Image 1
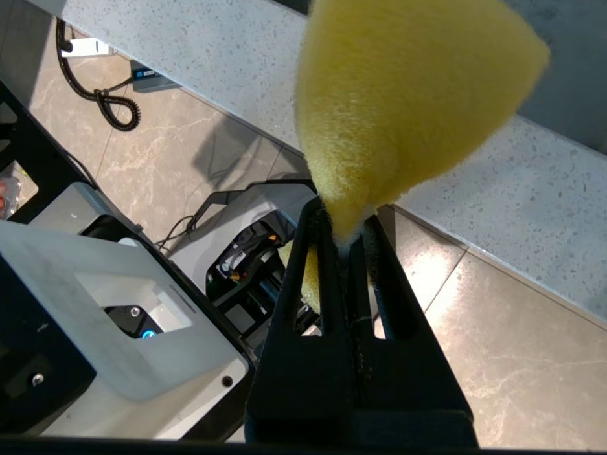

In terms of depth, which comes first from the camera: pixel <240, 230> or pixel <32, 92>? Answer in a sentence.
I'd say pixel <240, 230>.
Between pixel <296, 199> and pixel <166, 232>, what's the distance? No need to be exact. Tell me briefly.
Best guess: 2 feet.
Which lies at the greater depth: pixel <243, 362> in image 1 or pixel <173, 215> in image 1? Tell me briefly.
Pixel <173, 215> in image 1, I'd say.
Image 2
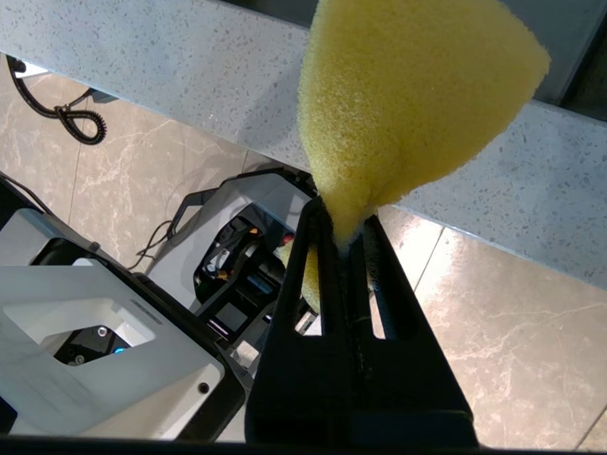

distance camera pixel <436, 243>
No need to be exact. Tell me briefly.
4 feet, roughly.
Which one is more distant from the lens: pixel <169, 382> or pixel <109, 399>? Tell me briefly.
Looks like pixel <169, 382>.
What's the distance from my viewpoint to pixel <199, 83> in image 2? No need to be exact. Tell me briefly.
1 foot, roughly.
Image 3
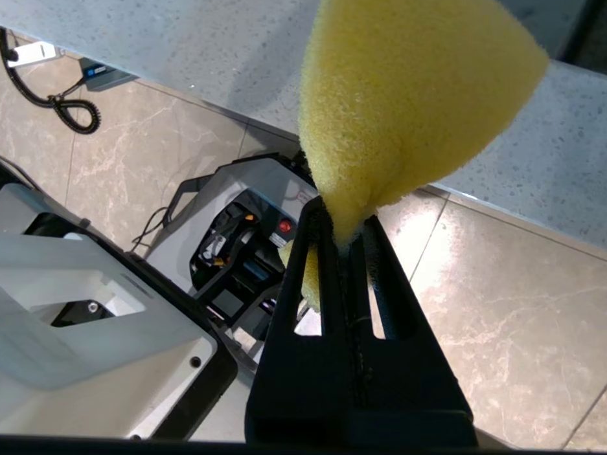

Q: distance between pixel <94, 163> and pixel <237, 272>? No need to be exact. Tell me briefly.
Around 3 feet.
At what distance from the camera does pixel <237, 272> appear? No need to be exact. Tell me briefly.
About 4 feet.
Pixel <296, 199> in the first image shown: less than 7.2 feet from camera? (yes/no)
yes
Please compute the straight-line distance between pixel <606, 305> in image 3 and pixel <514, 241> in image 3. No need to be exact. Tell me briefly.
Looks like 1 foot.
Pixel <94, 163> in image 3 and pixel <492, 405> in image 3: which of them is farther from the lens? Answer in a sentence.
I'd go with pixel <94, 163> in image 3.
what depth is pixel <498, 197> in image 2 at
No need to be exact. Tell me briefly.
1 foot or so.
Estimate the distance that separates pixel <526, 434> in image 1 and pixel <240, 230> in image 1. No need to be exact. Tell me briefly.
Looks like 3 feet.
